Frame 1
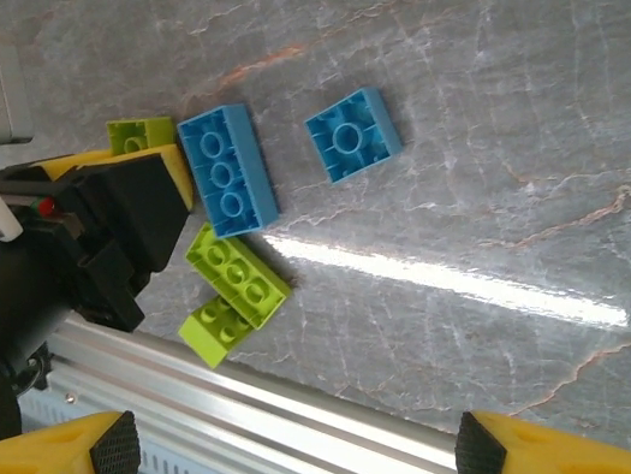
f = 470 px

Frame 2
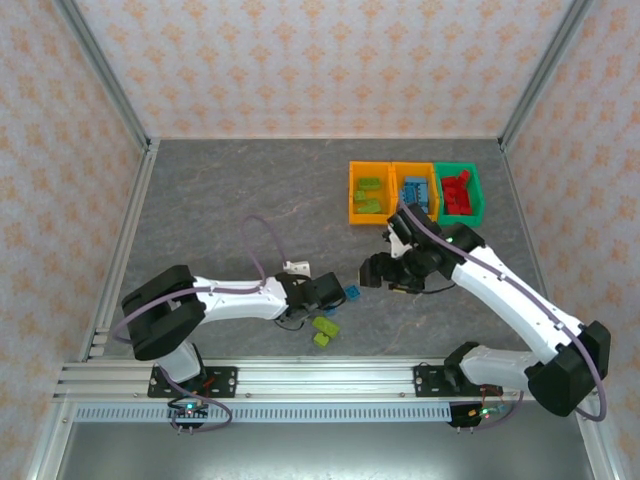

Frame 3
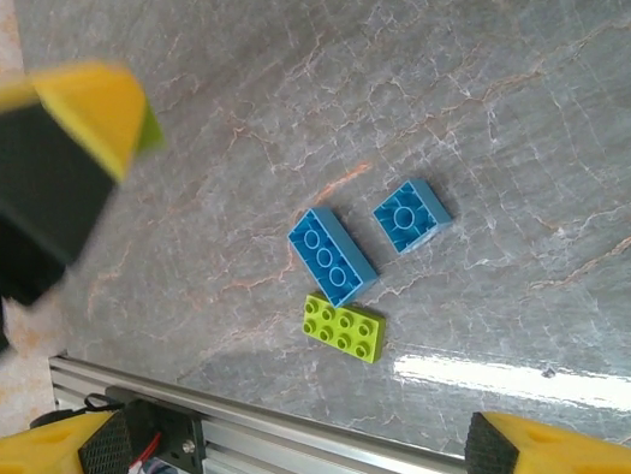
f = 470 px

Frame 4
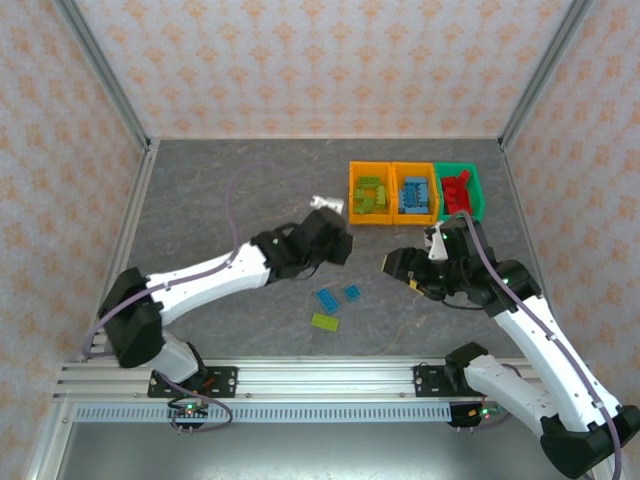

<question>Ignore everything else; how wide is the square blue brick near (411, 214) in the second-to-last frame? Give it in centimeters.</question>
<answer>Approx. 3.7 cm</answer>
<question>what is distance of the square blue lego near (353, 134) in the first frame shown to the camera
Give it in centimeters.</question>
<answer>Approx. 21.4 cm</answer>
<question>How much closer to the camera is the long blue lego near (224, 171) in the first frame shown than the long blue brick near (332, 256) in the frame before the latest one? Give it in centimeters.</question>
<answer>6.8 cm</answer>
